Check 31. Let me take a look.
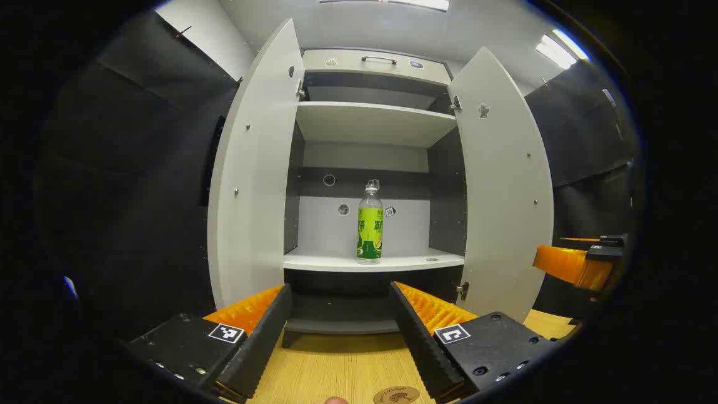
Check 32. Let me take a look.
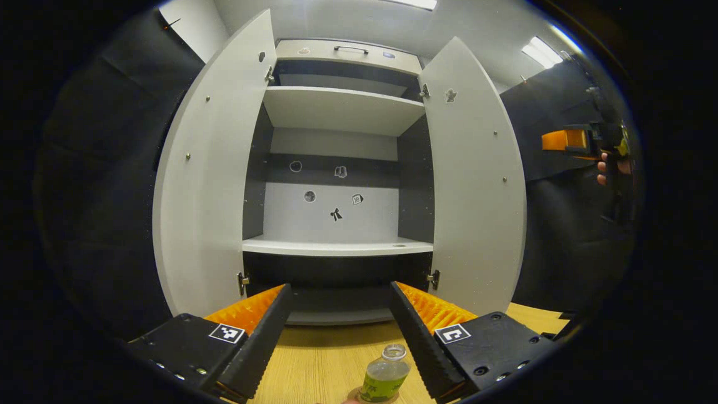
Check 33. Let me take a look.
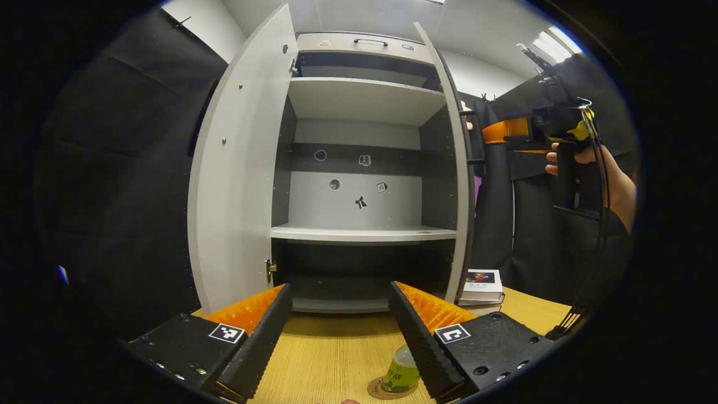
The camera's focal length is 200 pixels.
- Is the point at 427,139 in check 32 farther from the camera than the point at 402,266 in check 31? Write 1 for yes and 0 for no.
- 1
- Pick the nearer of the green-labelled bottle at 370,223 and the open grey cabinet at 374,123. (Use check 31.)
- the green-labelled bottle
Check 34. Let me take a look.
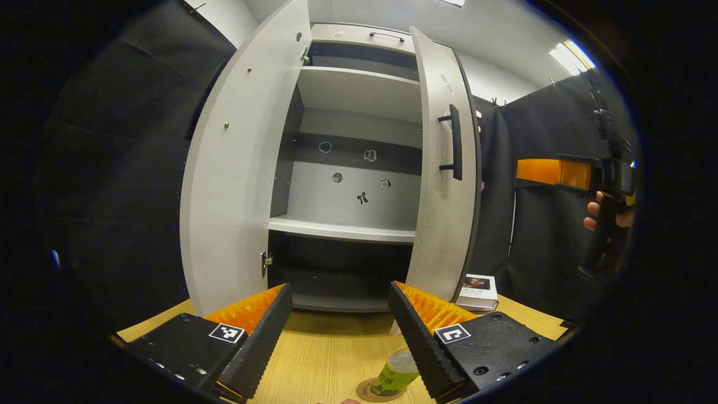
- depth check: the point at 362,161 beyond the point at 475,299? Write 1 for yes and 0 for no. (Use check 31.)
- 1
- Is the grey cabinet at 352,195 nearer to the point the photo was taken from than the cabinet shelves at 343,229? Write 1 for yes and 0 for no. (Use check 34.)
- 0
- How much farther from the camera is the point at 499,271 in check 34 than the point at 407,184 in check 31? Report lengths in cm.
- 39.9 centimetres
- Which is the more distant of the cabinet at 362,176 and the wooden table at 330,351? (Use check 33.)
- the cabinet
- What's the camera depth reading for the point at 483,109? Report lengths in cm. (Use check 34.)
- about 104.8 centimetres
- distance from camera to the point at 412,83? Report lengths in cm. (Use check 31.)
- about 52.0 centimetres
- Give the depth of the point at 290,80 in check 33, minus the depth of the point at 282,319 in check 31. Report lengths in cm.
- 29.0 centimetres
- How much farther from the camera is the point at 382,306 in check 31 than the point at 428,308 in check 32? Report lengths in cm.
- 45.2 centimetres
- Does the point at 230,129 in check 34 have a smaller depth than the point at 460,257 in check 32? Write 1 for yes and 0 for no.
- 1
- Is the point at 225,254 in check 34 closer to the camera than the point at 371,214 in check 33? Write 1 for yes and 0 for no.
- 1
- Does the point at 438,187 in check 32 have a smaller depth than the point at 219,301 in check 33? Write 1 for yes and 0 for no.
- 0
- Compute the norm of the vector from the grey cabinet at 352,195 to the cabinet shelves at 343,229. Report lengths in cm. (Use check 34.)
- about 27.1 centimetres
